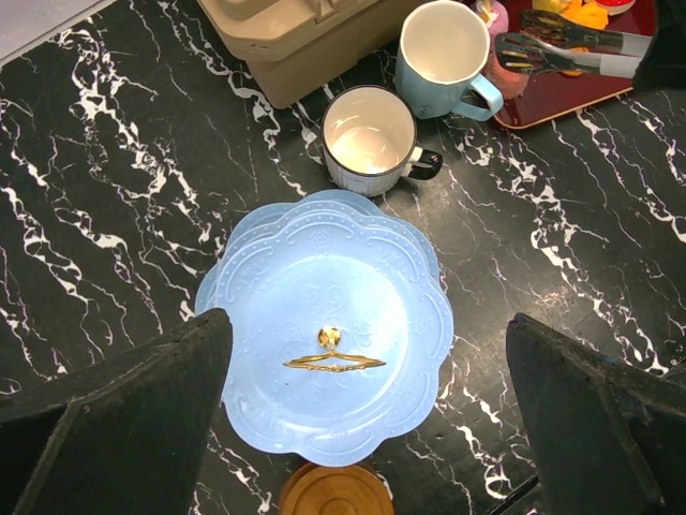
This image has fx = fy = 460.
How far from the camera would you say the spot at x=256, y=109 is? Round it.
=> The photo places the spot at x=256, y=109 at a depth of 53 centimetres.
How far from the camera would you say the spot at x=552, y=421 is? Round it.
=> The photo places the spot at x=552, y=421 at a depth of 11 centimetres.
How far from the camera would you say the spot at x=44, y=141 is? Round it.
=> The photo places the spot at x=44, y=141 at a depth of 53 centimetres.
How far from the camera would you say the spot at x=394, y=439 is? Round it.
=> The photo places the spot at x=394, y=439 at a depth of 49 centimetres.
